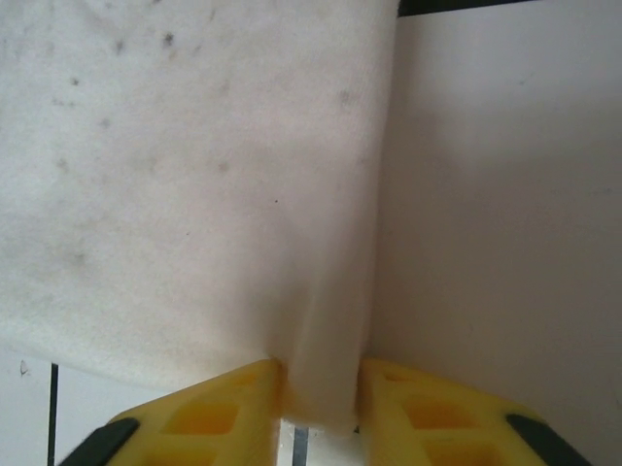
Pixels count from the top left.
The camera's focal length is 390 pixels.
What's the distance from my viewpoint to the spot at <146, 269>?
0.114 meters
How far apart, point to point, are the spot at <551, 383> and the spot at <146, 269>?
0.107 meters
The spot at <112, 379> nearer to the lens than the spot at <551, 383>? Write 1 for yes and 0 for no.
0
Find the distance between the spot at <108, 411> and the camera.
0.129 meters
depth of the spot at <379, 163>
0.088 meters
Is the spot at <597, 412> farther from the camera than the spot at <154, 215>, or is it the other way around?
the spot at <154, 215>
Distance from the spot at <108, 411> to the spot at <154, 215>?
0.071 meters
